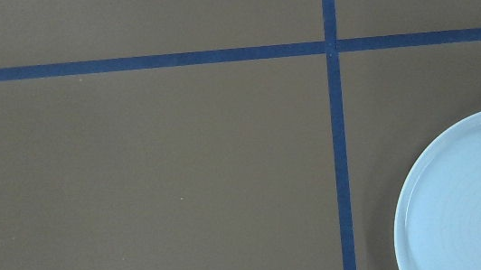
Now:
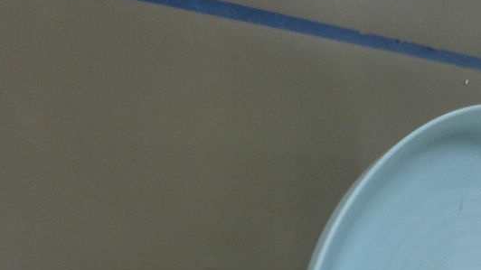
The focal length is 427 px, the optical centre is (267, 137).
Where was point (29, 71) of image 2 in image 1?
[386, 112]
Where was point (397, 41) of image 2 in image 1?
out of view
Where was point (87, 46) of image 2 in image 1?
[417, 88]
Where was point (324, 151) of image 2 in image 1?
out of view
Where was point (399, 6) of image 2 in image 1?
out of view
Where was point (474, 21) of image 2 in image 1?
out of view
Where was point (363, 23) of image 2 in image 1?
out of view
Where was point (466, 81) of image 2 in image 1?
out of view
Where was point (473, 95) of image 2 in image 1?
out of view
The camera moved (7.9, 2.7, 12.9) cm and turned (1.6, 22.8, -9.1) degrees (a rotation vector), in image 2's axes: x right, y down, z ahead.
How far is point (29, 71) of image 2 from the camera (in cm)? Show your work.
Match in image 1: (386, 112)
Lens distortion: small
With the camera's turn undone = (386, 112) rotated by (-1.6, -22.8, 9.1) degrees = (215, 130)
Parallax in x = 215 - 29 = 186 px
Pixels from centre = 215 - 267 = -52 px
Depth = (focal length * move right - pixels from centre * move ahead) / parallax = (427 * 7.9 - (-52) * 12.9) / 186 = (3373.3 - (-670.8)) / 186 = 4044.1 / 186 = 21.7 cm
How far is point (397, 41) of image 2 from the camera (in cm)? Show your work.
Match in image 1: out of view, so can't triangulate
Depth ≈ 29.9 cm
